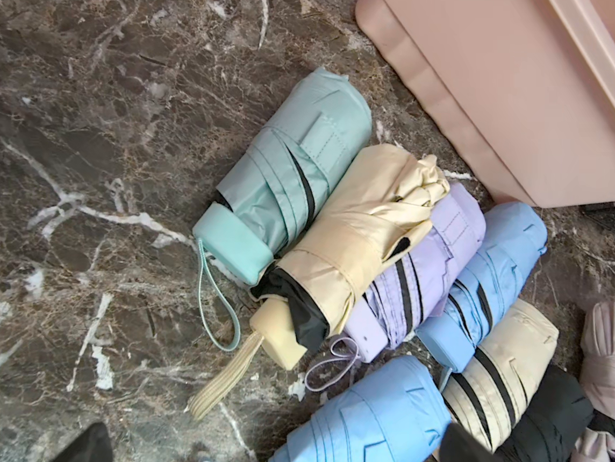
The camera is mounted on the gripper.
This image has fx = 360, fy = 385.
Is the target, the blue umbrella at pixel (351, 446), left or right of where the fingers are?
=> From what I can see, right.
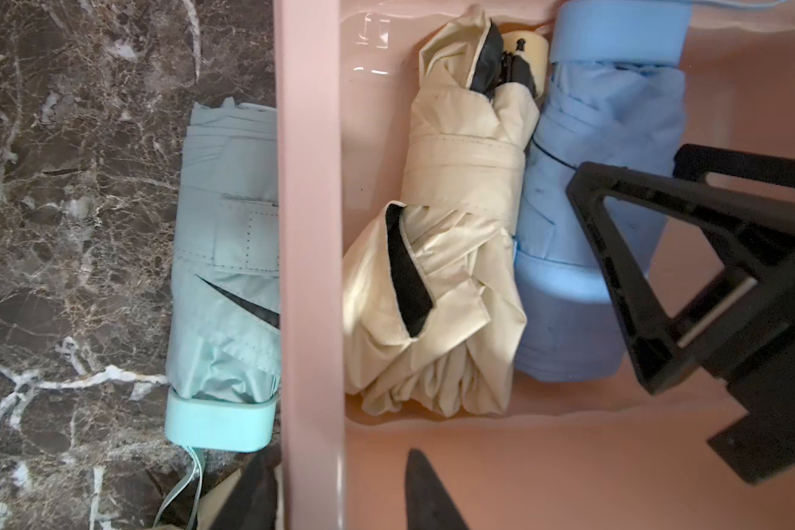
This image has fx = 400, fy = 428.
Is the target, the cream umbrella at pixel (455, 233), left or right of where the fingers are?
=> From what I can see, right.
